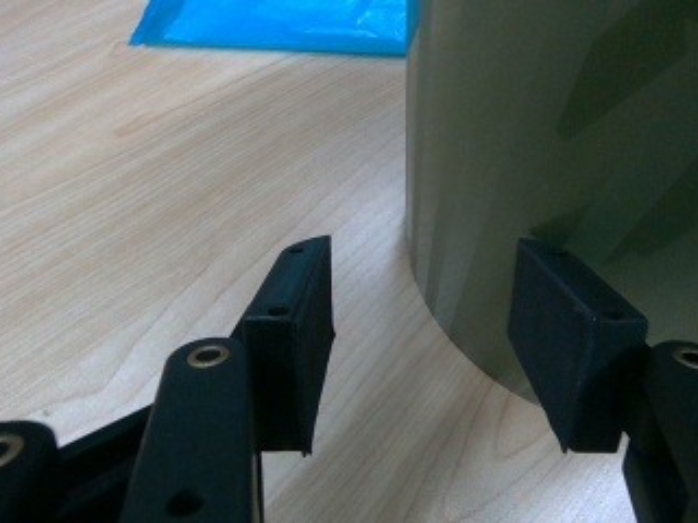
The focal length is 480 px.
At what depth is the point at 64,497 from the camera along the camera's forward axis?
63 mm

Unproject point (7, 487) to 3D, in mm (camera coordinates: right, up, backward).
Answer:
(-36, -24, -52)

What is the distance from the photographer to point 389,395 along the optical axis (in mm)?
174

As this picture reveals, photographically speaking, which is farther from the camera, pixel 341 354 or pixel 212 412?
pixel 341 354

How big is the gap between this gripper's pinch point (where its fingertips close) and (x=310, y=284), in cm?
3.2

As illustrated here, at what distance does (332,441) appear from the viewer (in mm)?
166

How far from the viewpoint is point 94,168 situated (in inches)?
9.03

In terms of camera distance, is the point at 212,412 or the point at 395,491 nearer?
the point at 212,412

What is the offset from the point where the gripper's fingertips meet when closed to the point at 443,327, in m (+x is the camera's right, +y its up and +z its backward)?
(0.020, -0.018, -0.071)

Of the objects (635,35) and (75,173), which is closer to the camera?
(635,35)

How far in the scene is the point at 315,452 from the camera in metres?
0.17

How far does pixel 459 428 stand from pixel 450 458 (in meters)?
0.01

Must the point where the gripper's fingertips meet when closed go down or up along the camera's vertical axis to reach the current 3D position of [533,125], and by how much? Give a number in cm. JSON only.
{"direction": "up", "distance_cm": 3.5}

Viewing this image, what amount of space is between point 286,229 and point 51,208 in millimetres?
105

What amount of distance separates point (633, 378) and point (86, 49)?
1.021ft

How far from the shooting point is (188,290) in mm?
197

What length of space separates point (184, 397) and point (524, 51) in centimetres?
8.1

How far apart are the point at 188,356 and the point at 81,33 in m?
0.28

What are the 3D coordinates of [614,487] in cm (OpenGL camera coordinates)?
(9.1, -7.7, -15.5)

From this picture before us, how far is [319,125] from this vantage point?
0.798 ft

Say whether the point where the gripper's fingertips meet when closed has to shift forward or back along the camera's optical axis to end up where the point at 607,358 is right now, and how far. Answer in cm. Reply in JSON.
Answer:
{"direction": "back", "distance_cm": 4.4}

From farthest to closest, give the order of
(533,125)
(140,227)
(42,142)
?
(42,142), (140,227), (533,125)

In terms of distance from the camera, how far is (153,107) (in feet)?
0.82

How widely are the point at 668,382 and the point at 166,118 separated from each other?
9.67 inches

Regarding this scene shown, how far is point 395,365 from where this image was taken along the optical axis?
0.18 m

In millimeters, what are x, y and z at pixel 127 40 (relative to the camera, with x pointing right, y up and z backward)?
(-126, 127, -278)

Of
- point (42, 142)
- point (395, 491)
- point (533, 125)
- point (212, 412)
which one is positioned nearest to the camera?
point (212, 412)
